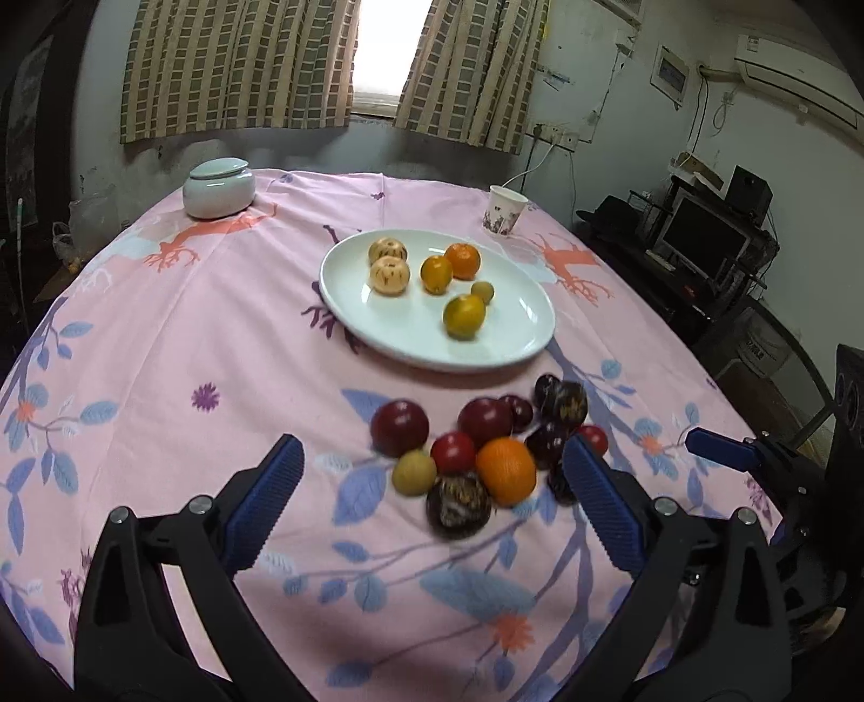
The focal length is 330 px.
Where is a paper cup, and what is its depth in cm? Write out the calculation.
Pixel: (508, 203)
Opposite edges: (487, 206), (518, 218)
Size in pixels = sqrt((518 - 487)**2 + (218 - 206)**2) = 33 px
Actual size ~ 5.7 cm
Depth = focal length * actual size / size in pixels = 330 * 5.7 / 33 = 57.0 cm
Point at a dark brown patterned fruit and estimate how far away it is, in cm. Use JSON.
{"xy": [457, 503], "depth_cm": 17.8}
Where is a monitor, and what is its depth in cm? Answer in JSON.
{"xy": [703, 240], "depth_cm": 107.5}
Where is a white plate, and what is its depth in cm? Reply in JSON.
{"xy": [406, 328], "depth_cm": 31.8}
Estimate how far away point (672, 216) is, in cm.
121.6
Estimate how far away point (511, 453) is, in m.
0.192
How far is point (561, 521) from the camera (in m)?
0.197
